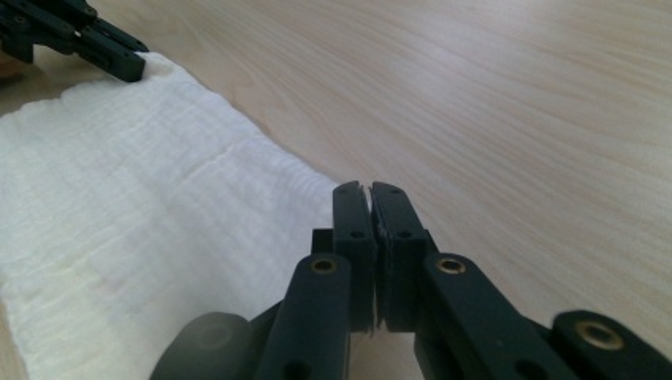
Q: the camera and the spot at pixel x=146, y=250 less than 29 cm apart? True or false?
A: True.
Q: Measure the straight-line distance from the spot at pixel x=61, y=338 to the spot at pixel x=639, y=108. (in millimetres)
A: I'd say 295 mm.
